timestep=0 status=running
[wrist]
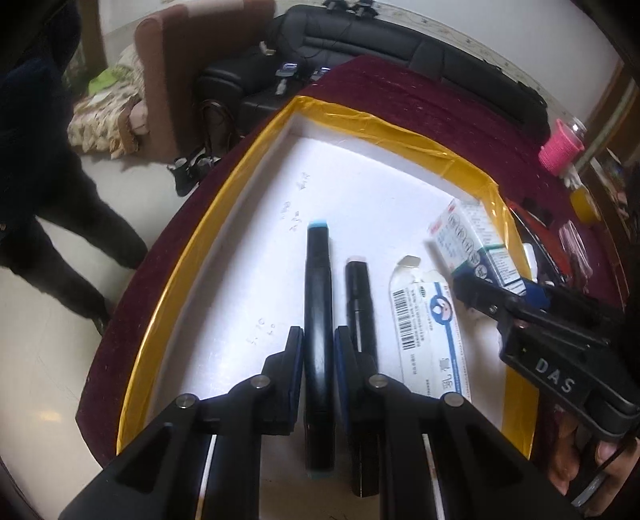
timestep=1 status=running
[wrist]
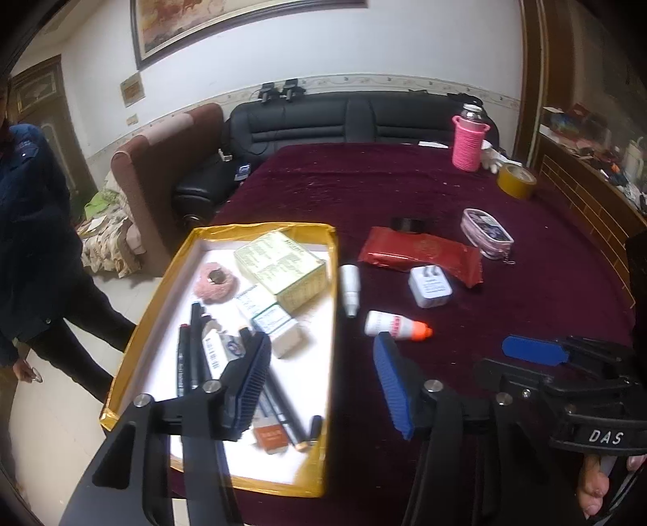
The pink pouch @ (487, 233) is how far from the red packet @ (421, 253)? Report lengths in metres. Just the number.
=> 0.129
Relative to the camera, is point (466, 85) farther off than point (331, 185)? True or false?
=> true
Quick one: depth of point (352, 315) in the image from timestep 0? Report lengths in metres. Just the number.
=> 0.134
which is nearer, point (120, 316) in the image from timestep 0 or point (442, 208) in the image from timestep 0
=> point (120, 316) in the image from timestep 0
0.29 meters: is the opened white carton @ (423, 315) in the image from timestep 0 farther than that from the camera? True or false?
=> false
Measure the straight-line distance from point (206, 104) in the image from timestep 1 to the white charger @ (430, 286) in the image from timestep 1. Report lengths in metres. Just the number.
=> 1.952
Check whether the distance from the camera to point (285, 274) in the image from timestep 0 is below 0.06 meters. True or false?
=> false
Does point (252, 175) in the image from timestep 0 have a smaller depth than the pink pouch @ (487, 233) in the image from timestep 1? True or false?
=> true
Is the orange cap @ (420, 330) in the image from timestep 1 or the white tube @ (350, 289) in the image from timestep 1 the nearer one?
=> orange cap
